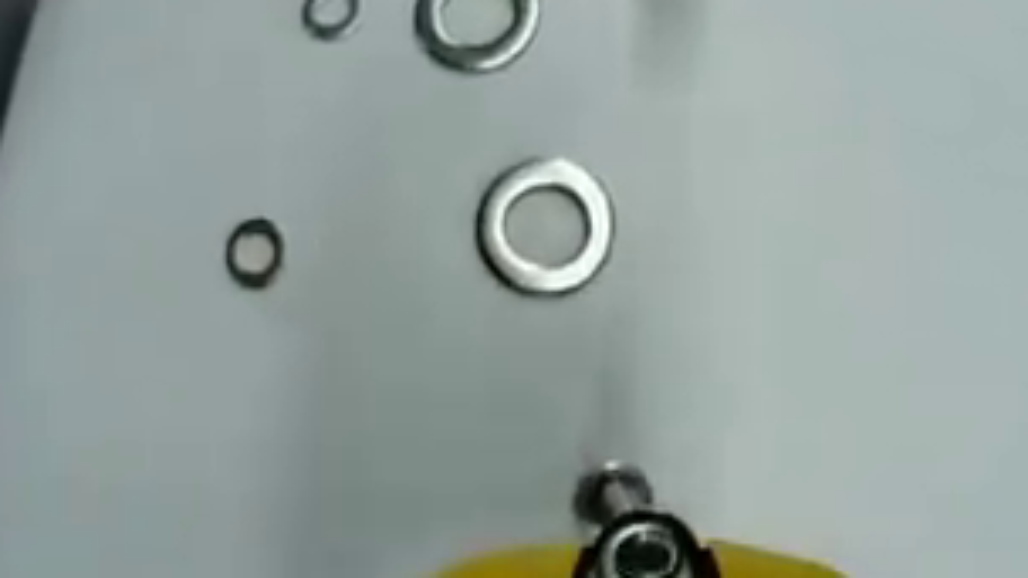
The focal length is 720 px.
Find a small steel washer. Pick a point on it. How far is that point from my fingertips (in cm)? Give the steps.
Where the fingertips would meet: pixel (639, 564), depth ≈ 12.5 cm
Small steel washer: pixel (566, 177), depth ≈ 18.9 cm
Ahead = object depth − fingertip depth = 18.9 − 12.5 = 6.4 cm
Right of the fingertips ≈ -1.8 cm
Down from the fingertips ≈ -7.7 cm
Distance = √(ahead² + right² + down²) = √(6.4² + (-1.8)² + (-7.7)²) = 10.2 cm
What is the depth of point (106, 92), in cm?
18.1
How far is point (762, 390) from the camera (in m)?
0.187
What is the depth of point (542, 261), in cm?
18.6
